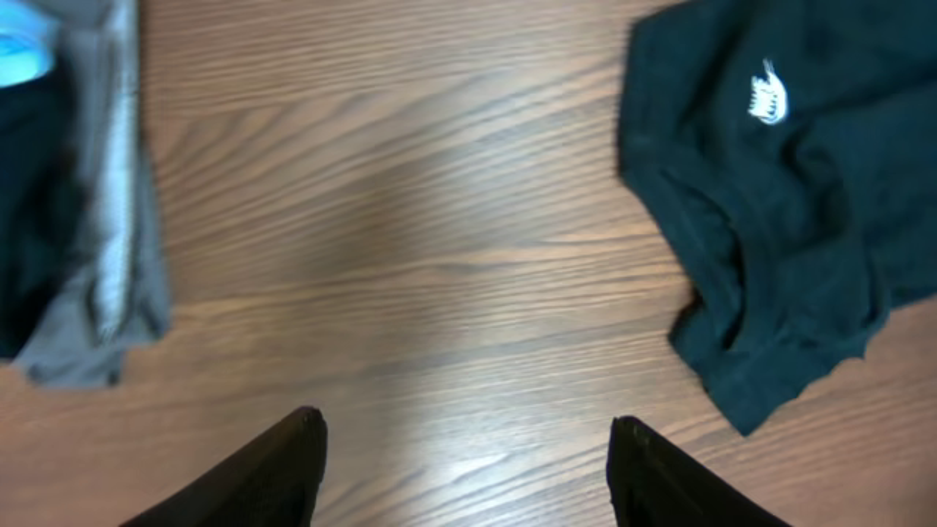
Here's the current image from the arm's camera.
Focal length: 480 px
how far left or right do the fingers have to go to be in line with the dark fabric located at x=792, y=202
Answer in centimeters. Right: 22.3cm
Robot self-check: advance 40cm in gripper direction; still short of the grey garment located at x=106, y=316? Yes or no? No
What forward advance puts the fingertips level with the dark fabric located at x=792, y=202 in centimeters? ~24.2cm
